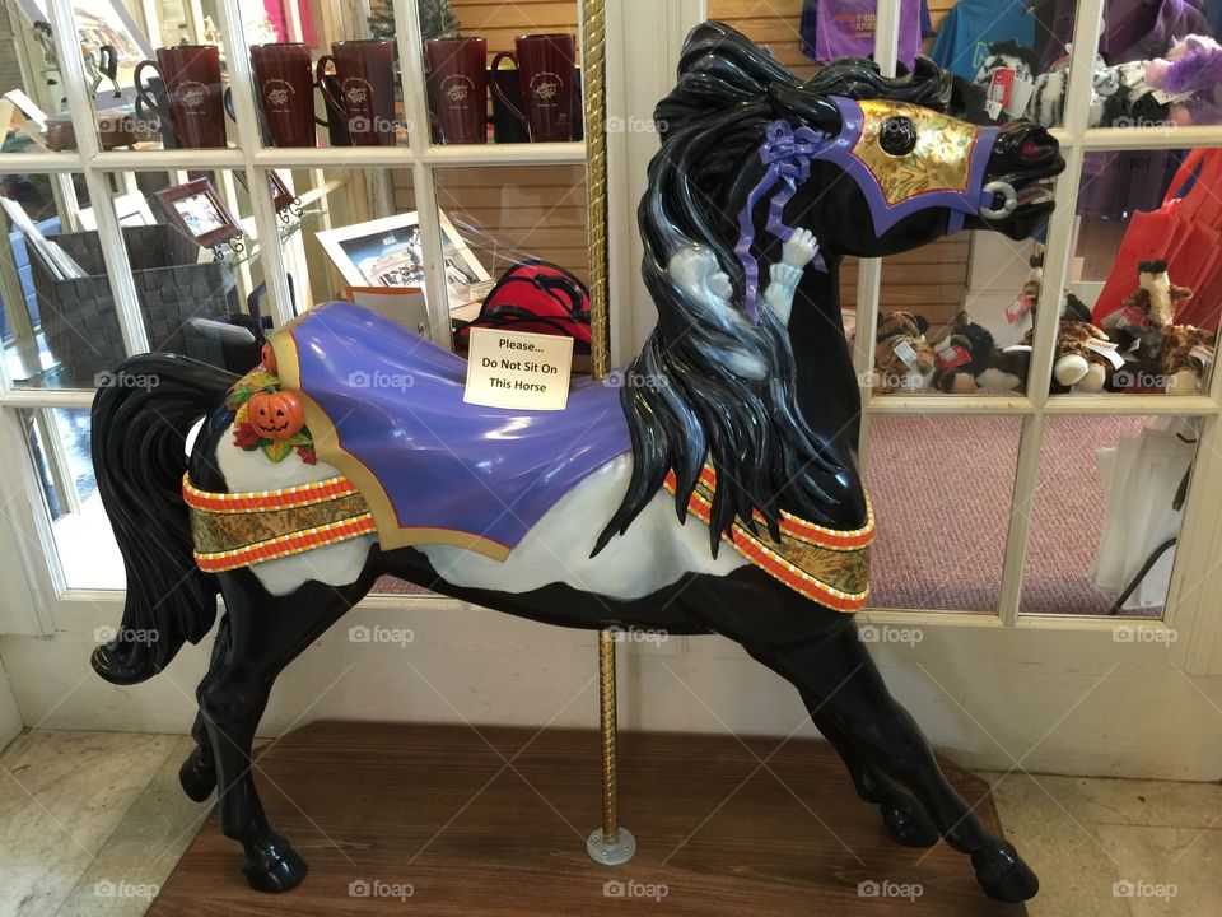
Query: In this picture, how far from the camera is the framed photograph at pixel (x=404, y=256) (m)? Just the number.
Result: 2.116
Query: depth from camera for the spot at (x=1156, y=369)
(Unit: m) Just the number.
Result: 2.090
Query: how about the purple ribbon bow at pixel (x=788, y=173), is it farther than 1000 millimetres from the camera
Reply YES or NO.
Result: YES
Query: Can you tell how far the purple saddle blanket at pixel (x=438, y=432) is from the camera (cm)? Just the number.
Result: 177.3
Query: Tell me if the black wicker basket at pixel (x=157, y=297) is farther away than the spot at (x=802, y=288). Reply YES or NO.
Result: YES
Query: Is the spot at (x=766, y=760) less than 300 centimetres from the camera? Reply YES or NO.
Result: YES
